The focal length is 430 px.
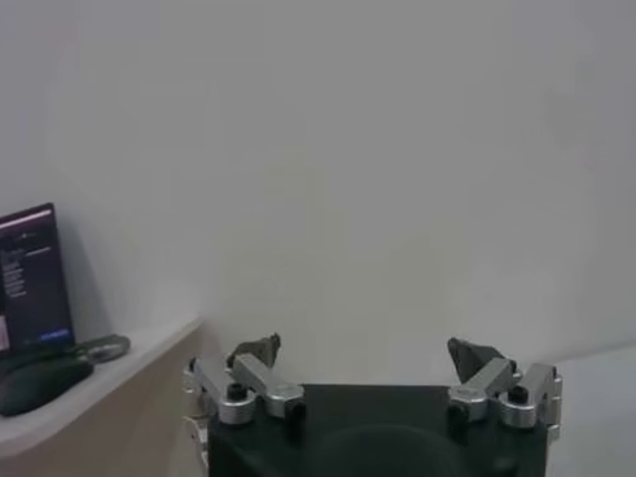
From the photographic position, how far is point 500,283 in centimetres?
61.7

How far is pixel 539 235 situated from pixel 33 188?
2.699ft

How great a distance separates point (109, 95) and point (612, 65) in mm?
741

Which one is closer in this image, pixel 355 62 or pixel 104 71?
pixel 355 62

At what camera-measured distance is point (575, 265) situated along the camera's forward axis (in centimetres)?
59.1

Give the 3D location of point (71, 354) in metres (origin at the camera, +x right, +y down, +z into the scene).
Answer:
(-0.329, 0.156, 0.591)

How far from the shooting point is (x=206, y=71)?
664mm

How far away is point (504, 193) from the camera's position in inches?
23.57

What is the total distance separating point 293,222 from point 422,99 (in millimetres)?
264

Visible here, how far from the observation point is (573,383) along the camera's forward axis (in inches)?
21.49

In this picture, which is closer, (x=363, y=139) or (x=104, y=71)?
(x=363, y=139)

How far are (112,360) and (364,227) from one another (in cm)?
39.7

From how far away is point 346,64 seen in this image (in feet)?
2.034

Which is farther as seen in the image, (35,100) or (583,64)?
(35,100)

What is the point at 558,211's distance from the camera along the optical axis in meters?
0.586

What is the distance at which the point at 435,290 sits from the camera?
2.096 feet

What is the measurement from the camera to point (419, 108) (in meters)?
0.607

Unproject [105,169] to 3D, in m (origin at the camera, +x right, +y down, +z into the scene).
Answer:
(-0.345, -0.113, 0.723)

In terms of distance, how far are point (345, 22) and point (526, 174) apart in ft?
1.107

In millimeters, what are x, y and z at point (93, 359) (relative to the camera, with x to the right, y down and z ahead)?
(-297, 162, 586)

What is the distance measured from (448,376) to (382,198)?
29.5 centimetres
